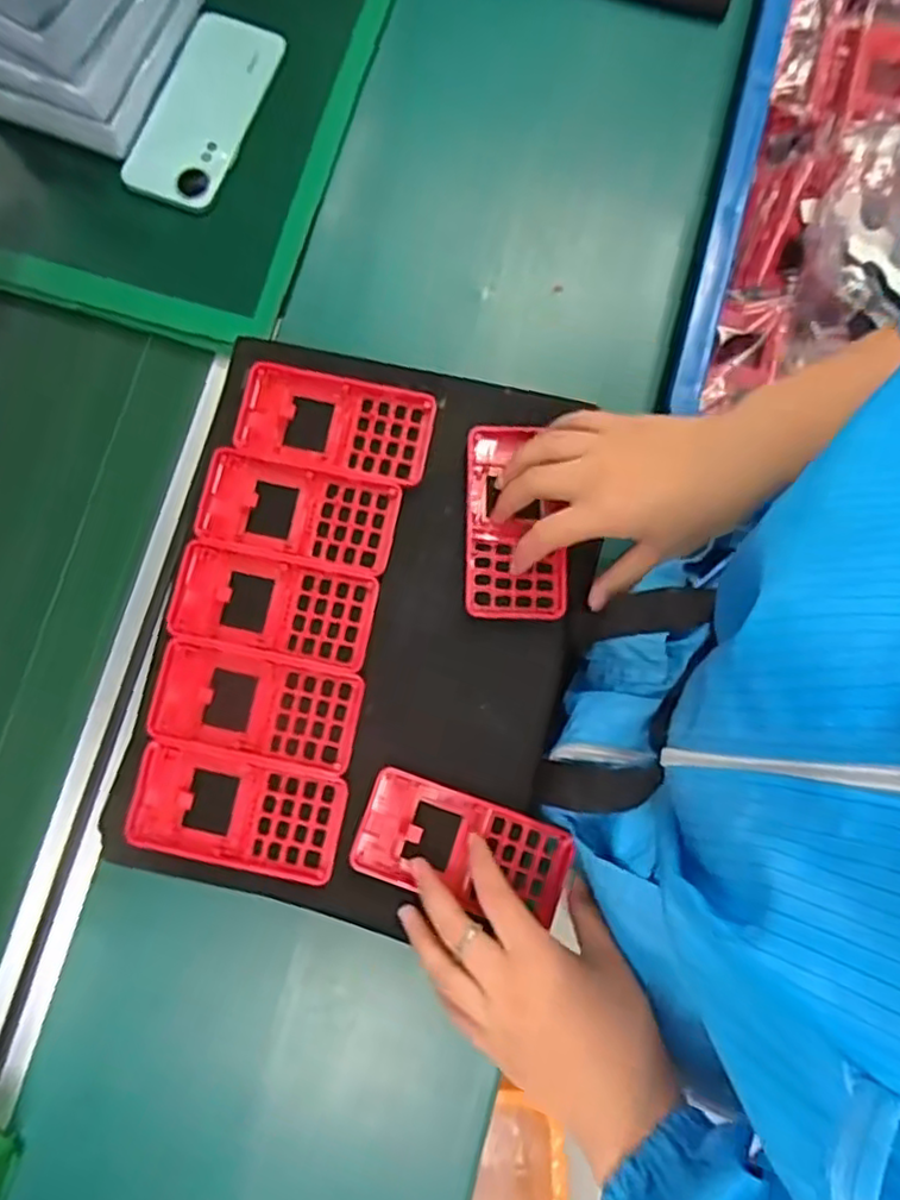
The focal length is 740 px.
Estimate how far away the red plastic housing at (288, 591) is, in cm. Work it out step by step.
Opposite edges: (175, 585), (371, 628)
Real span across the view ≈ 12.6 cm
Span in pixels = √((371 − 175)² + (628 − 585)²) = 201 px
Depth = focal length × real span ÷ span in pixels = 740 × 12.6 ÷ 201 = 46.4 cm
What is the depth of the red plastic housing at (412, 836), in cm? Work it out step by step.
Opposite edges: (363, 814), (564, 886)
Real span across the view ≈ 12.6 cm
Span in pixels = √((564 − 363)² + (886 − 814)²) = 214 px
Depth = focal length × real span ÷ span in pixels = 740 × 12.6 ÷ 214 = 43.6 cm
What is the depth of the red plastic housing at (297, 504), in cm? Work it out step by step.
Opposite edges: (202, 488), (395, 534)
Real span across the view ≈ 12.7 cm
Span in pixels = √((395 − 202)² + (534 − 488)²) = 198 px
Depth = focal length × real span ÷ span in pixels = 740 × 12.7 ÷ 198 = 47.5 cm
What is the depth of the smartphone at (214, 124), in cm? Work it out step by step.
Opposite edges: (249, 23), (157, 200)
Real span across the view ≈ 15.6 cm
Span in pixels = √((249 − 157)² + (200 − 23)²) = 199 px
Depth = focal length × real span ÷ span in pixels = 740 × 15.6 ÷ 199 = 58.0 cm
